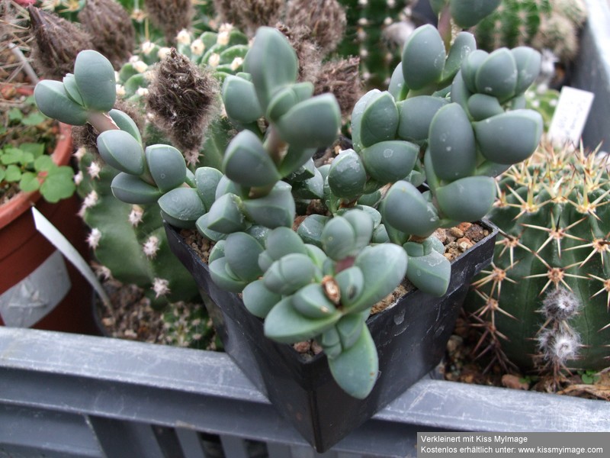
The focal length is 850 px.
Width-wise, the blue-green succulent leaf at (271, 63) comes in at 0.013 m.
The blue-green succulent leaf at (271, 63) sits 0.205 m from the camera.
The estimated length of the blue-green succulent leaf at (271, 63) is 0.020 m.
